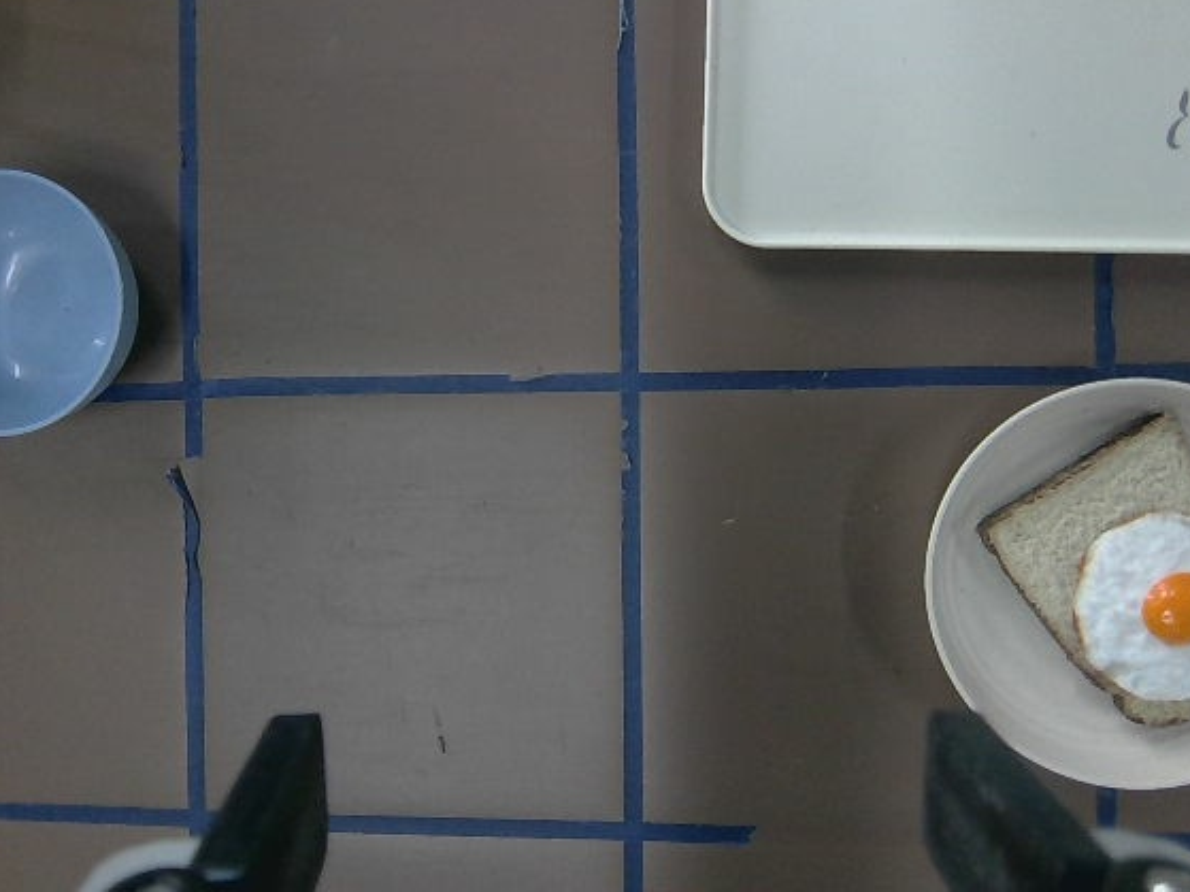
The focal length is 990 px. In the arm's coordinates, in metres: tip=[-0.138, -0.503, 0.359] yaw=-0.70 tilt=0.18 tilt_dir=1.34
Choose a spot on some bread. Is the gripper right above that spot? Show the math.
Bread: pixel (1146, 471)
Going straight down, the gripper lands at: (626, 523)
Offset right in the picture ~ 0.253 m
Offset up in the picture ~ 0.025 m
Picture right, in the arm's axes = (cos(yaw), sin(yaw)) = (cos(-0.70), sin(-0.70)) = (0.765, -0.644)
Picture up, in the arm's axes = (-sin(yaw), cos(yaw)) = (0.644, 0.765)
Move = offset right * picture right + offset up * picture up = 0.253 * (0.765, -0.644) + 0.025 * (0.644, 0.765) = (0.210, -0.144) m
Goal = tip + move = (-0.138, -0.503) + (0.210, -0.144) = (0.072, -0.647) m
Length of the move = sqrt(0.210**2 + (-0.144)**2) = 0.255 m
Lined up (within 0.02 m)? 0.255 >= 0.02, so no
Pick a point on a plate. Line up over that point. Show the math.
Plate: pixel (1010, 669)
Going straight down, the gripper lands at: (626, 523)
Offset right in the picture ~ 0.193 m
Offset up in the picture ~ -0.075 m
Picture right, in the arm's axes = (cos(yaw), sin(yaw)) = (cos(-0.70), sin(-0.70)) = (0.765, -0.644)
Picture up, in the arm's axes = (-sin(yaw), cos(yaw)) = (0.644, 0.765)
Move = offset right * picture right + offset up * picture up = 0.193 * (0.765, -0.644) + (-0.075) * (0.644, 0.765) = (0.099, -0.182) m
Goal = tip + move = (-0.138, -0.503) + (0.099, -0.182) = (-0.039, -0.685) m
Length of the move = sqrt(0.099**2 + (-0.182)**2) = 0.207 m
Lined up before the move (within 0.02 m)? 0.207 >= 0.02, so no
